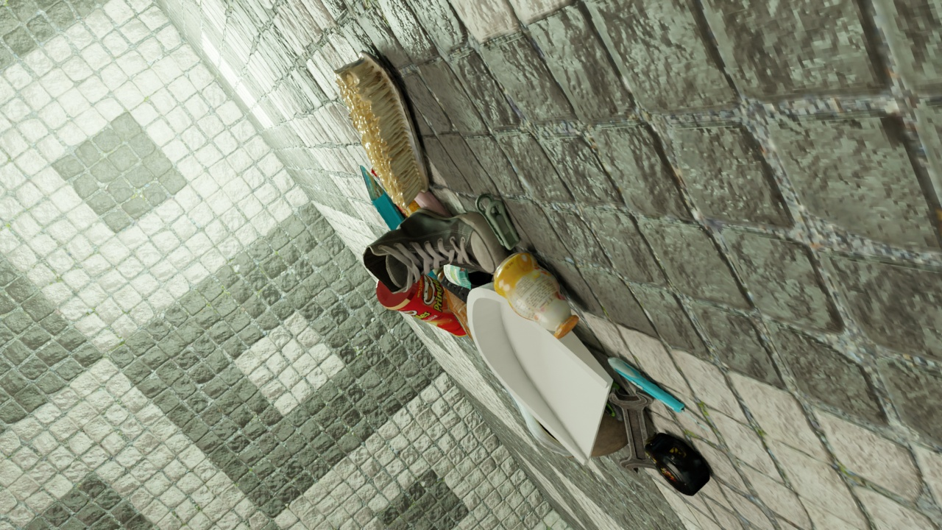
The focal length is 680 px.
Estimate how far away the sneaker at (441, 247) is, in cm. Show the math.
Edges: (363, 264), (497, 237)
Physical size parallel to the image plane ≈ 18.7 cm
Size in pixels = √((497 − 363)² + (264 − 237)²) = 137 px
Depth = focal length × physical size / size in pixels = 680 × 18.7 / 137 = 92.8 cm
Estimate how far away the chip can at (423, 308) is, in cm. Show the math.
Edges: (377, 282), (466, 318)
Physical size parallel to the image plane ≈ 17.5 cm
Size in pixels = √((466 − 377)² + (318 − 282)²) = 96 px
Depth = focal length × physical size / size in pixels = 680 × 17.5 / 96 = 124.0 cm
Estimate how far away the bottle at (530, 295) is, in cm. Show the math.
Edges: (502, 261), (571, 330)
Physical size parallel to the image plane ≈ 11.5 cm
Size in pixels = √((571 − 502)² + (330 − 261)²) = 98 px
Depth = focal length × physical size / size in pixels = 680 × 11.5 / 98 = 79.8 cm
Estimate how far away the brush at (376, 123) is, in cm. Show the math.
Edges: (344, 65), (409, 212)
Physical size parallel to the image plane ≈ 21.0 cm
Size in pixels = √((409 − 344)² + (212 − 65)²) = 161 px
Depth = focal length × physical size / size in pixels = 680 × 21.0 / 161 = 88.7 cm
